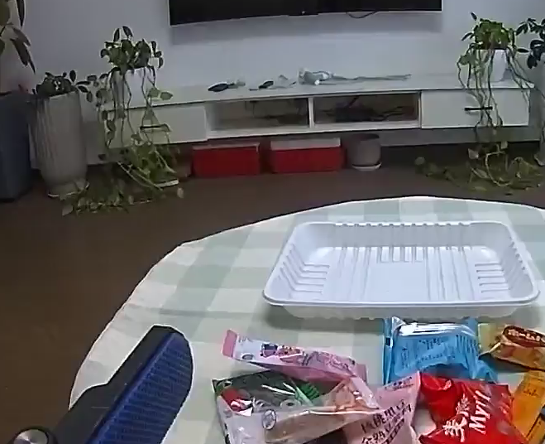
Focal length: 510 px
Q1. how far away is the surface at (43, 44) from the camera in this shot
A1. approximately 2524 millimeters

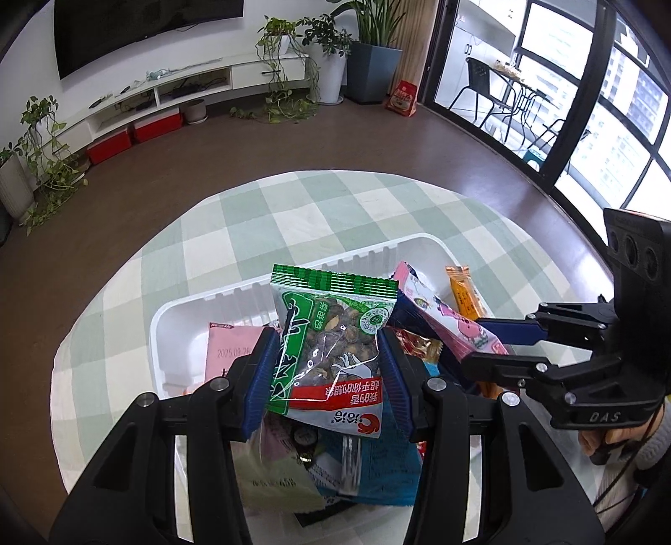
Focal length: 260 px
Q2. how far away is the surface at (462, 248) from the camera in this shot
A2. approximately 284 millimeters

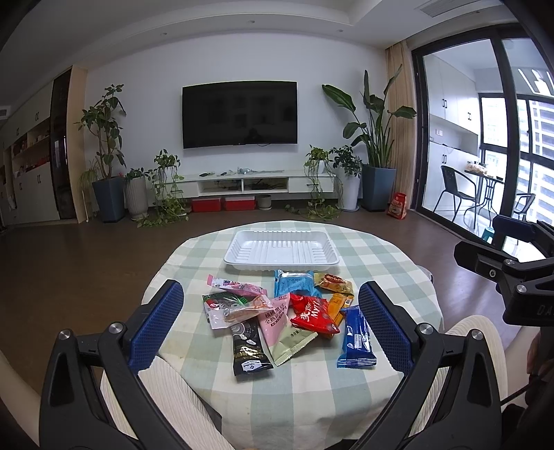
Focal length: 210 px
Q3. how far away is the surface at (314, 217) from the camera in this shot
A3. approximately 2234 millimeters

